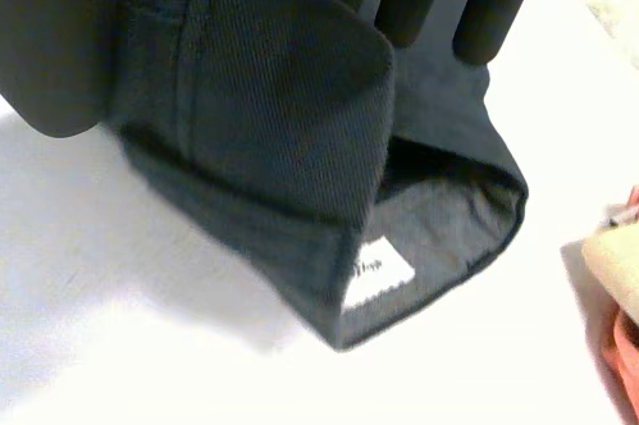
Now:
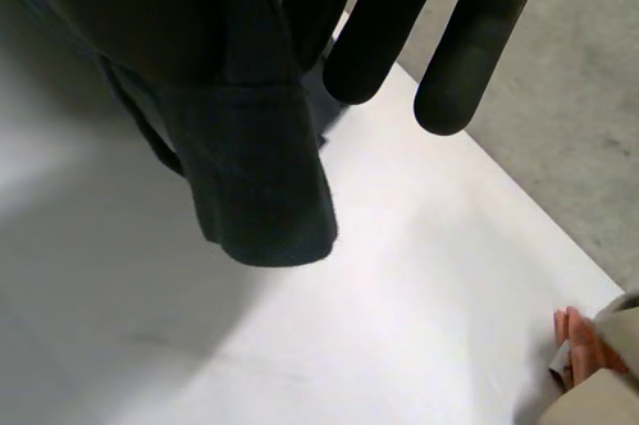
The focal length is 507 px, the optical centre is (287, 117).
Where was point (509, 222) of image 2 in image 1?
[609, 98]
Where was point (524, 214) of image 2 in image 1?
[630, 95]
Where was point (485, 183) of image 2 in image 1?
[593, 57]
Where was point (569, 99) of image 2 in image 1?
out of view
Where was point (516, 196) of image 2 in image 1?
[626, 77]
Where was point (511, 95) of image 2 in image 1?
out of view
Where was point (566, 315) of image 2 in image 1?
out of view
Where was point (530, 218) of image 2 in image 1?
[636, 100]
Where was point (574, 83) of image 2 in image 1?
out of view
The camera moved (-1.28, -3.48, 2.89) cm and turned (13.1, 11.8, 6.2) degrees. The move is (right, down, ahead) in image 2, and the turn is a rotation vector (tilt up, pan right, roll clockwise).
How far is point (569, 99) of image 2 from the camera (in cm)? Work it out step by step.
Match in image 1: out of view, so can't triangulate
Depth ≈ 56.7 cm
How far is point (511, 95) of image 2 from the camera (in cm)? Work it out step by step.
Match in image 1: out of view, so can't triangulate
Depth ≈ 59.3 cm
